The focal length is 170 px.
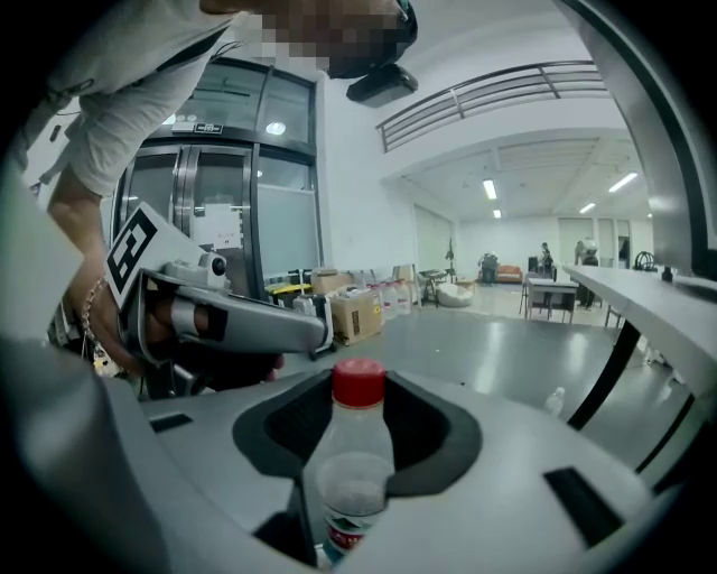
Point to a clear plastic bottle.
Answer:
(351, 455)

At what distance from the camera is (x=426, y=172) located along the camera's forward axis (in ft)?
9.94

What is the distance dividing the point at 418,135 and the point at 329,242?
2.52 meters

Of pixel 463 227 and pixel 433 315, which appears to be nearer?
pixel 433 315

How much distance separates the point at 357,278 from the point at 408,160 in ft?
7.25

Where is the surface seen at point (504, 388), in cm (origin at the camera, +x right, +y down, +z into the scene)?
(89.8, 63.5, 77.7)

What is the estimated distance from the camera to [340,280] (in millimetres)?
2048

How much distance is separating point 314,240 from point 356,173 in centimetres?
138.5

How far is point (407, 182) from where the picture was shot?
3562 millimetres

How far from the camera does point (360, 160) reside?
2.56 m

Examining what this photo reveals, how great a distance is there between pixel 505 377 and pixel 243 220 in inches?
117.10

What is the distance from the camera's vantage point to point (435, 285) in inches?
154.45

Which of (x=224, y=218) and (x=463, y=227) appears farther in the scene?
(x=463, y=227)

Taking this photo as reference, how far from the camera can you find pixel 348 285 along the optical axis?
6.578 ft

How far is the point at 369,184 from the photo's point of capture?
2744mm

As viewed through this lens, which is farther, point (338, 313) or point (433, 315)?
point (433, 315)

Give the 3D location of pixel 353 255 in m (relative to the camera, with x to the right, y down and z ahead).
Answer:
(-0.142, -0.518, 2.608)

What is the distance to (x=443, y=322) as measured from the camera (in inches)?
81.66
